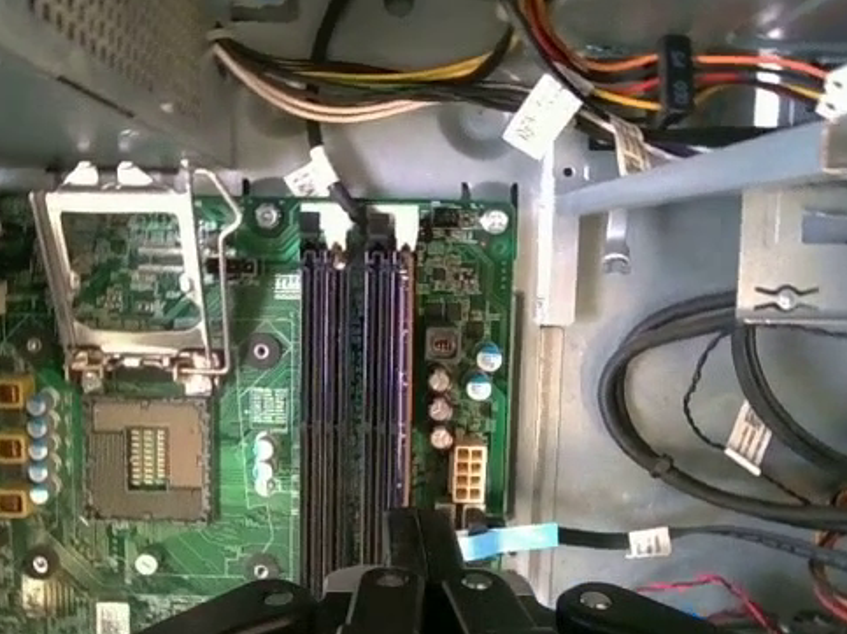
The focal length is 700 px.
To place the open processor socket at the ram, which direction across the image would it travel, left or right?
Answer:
right
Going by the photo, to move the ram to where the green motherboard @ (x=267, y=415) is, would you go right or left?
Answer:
left
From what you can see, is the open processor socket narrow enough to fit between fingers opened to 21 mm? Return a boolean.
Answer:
false
